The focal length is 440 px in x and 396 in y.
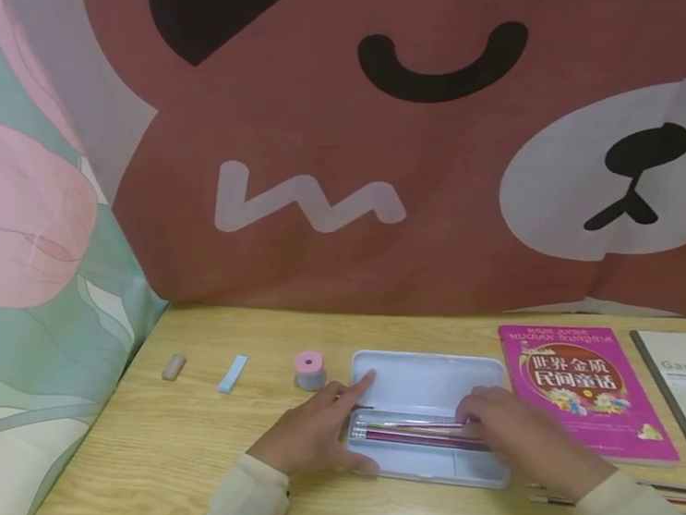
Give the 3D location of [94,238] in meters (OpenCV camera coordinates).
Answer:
(-0.381, -0.032, 0.648)

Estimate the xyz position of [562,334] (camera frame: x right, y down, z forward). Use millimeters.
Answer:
(347, 136, 712)

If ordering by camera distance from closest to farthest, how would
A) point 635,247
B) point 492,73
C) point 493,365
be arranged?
point 492,73, point 493,365, point 635,247

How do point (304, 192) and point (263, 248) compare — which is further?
point (263, 248)

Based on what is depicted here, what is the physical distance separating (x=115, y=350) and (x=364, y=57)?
1.975ft

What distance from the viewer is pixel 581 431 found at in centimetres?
58.2

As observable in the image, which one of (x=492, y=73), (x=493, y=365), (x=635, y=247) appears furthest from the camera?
(x=635, y=247)

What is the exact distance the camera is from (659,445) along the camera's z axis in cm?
56.3

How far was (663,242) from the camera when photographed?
642 mm

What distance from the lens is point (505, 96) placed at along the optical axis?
529 millimetres

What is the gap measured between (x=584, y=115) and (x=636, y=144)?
0.257 feet

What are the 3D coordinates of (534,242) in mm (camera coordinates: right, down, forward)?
(281, -25, 657)

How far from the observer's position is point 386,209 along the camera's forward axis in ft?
2.109

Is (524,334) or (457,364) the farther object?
(524,334)

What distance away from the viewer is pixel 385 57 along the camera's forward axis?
0.505 m

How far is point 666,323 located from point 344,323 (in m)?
0.524

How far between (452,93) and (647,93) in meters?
0.213

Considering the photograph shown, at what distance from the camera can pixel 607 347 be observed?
2.252 ft

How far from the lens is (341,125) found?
1.838 ft

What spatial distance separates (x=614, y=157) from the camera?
55.6 cm

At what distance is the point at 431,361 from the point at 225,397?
0.320m

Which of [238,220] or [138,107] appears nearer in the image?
[138,107]

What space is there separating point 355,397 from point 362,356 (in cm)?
6.9
